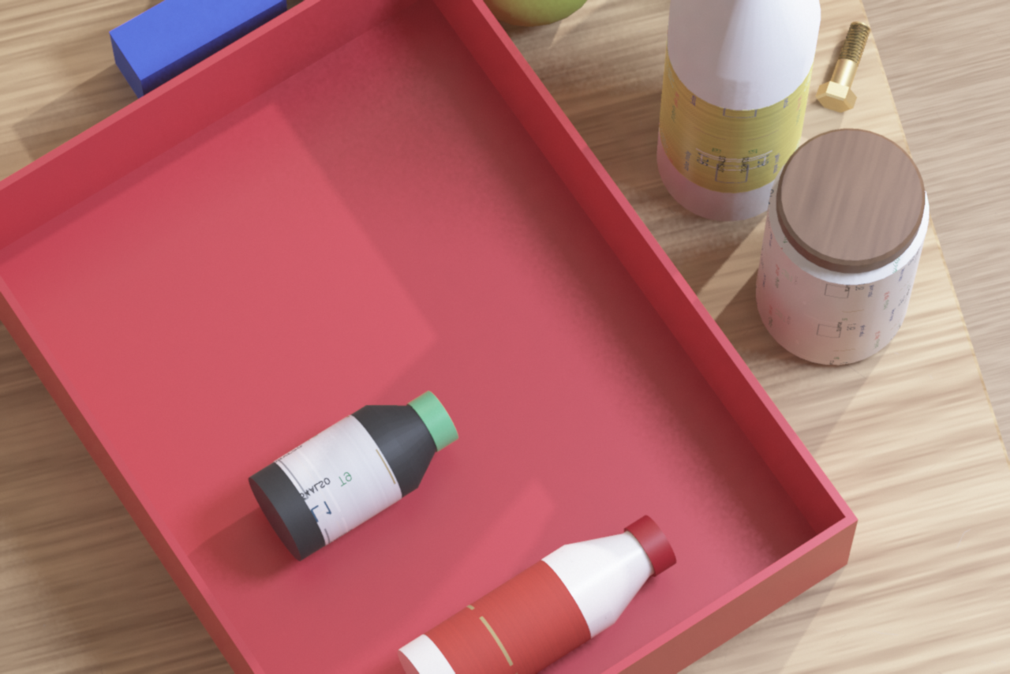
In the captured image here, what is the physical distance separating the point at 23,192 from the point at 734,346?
387mm

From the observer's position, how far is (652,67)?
2407 mm

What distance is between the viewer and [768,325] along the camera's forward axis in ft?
7.680

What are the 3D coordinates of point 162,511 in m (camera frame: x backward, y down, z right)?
(-2.313, 0.092, -0.180)

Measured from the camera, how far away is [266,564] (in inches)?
90.66

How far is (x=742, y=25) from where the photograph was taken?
2.174 m

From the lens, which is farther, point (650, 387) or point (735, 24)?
point (650, 387)

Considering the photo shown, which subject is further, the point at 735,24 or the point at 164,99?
the point at 164,99

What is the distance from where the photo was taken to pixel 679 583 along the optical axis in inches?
90.54

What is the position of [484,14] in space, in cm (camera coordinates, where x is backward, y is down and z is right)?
(-233.6, -17.1, -1.1)

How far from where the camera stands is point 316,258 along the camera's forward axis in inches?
93.06

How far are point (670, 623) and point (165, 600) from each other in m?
0.264

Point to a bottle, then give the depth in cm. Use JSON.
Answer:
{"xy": [350, 471], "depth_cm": 226.8}

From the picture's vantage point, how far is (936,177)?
3220 mm

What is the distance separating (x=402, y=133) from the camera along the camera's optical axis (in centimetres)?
239.0

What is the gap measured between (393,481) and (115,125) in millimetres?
241

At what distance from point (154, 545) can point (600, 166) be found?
12.06 inches
